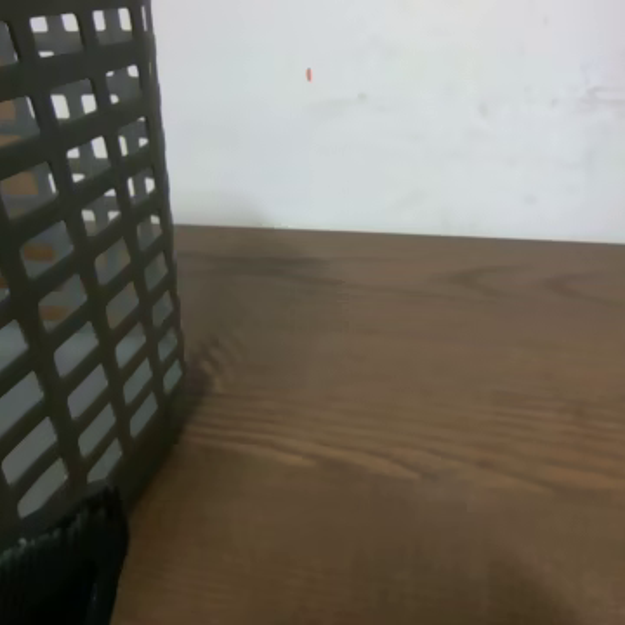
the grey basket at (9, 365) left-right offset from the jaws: 0.131 m left
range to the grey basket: 0.194 m
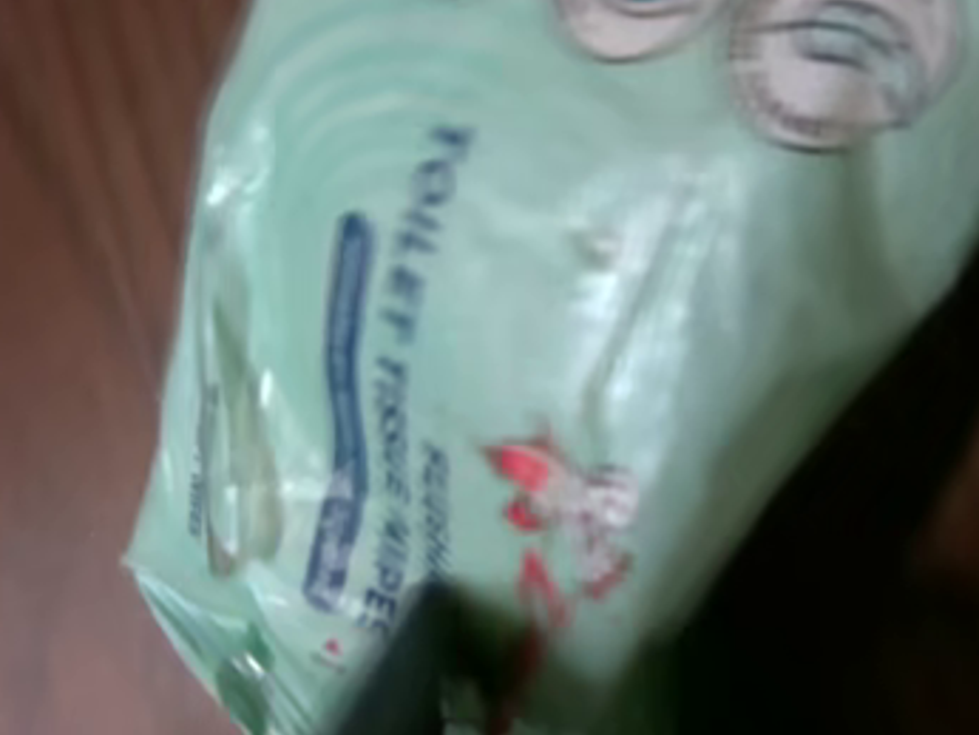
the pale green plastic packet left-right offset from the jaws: 0.010 m right
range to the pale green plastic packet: 0.071 m
